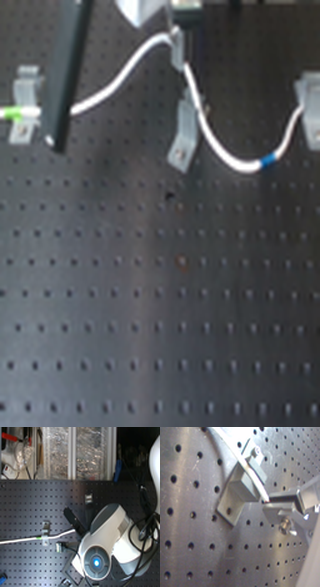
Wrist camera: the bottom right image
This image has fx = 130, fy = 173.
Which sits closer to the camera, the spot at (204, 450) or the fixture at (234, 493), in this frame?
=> That would be the spot at (204, 450).
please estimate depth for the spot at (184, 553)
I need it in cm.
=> Approximately 12.6 centimetres.
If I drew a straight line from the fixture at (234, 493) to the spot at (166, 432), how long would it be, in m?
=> The distance is about 0.093 metres.
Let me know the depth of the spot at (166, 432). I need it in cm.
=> Roughly 11.1 centimetres.
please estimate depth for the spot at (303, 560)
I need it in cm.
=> The depth is 27.1 centimetres.
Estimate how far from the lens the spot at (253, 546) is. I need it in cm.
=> It's about 18.0 centimetres away.
